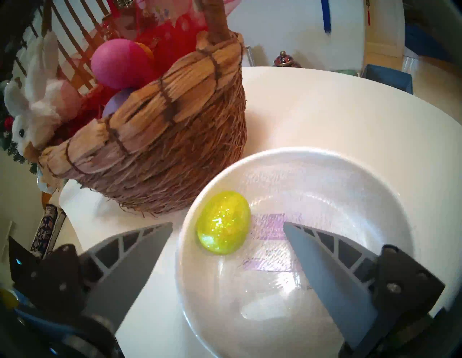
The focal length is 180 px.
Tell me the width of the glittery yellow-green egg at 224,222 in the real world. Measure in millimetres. 35 mm
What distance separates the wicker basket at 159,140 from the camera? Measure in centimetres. 12 cm
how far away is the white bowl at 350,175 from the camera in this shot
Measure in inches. 4 in
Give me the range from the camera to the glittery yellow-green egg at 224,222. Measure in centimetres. 11 cm
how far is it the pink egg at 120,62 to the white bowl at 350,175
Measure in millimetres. 179 mm
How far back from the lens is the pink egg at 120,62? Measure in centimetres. 11 cm
